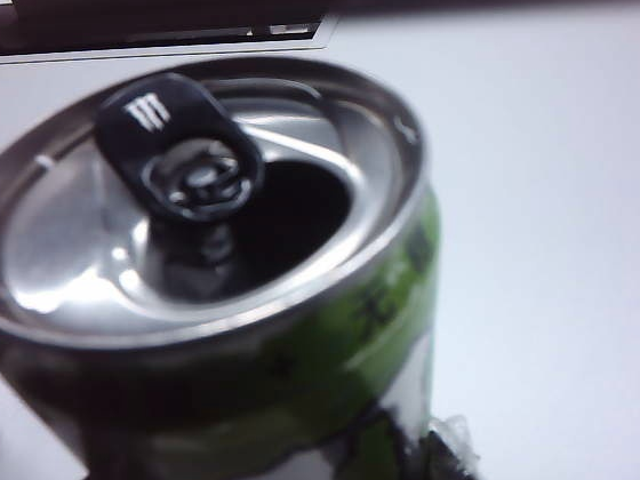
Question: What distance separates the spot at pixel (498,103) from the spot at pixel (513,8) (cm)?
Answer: 13.5 centimeters

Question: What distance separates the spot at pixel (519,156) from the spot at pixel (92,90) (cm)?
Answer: 33.4 centimeters

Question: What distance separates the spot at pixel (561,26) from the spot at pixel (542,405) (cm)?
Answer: 29.5 centimeters

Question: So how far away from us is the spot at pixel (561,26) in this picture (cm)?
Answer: 36.4 centimeters

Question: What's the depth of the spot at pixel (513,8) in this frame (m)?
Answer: 0.397 meters

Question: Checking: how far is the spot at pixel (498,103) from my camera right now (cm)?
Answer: 31.1 centimeters

